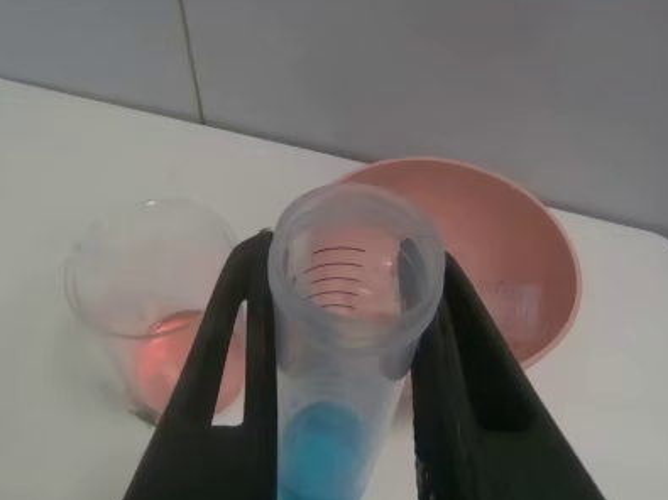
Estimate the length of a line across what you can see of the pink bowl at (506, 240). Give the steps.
Real span ≈ 13.4 cm
Edge pixels: (408, 159), (571, 324)
Span in the image = √((571 − 408)² + (324 − 159)²) = 232 px
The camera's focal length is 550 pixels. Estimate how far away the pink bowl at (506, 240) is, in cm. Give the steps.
Distance from the camera = focal length × real span ÷ span in the image = 550 × 13.4 ÷ 232 = 31.8 cm
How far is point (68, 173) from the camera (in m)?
0.439
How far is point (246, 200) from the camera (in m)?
0.418
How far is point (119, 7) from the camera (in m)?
0.409
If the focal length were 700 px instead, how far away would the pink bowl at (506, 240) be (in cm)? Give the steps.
Distance from the camera = focal length × real span ÷ span in the image = 700 × 13.4 ÷ 232 = 40.4 cm
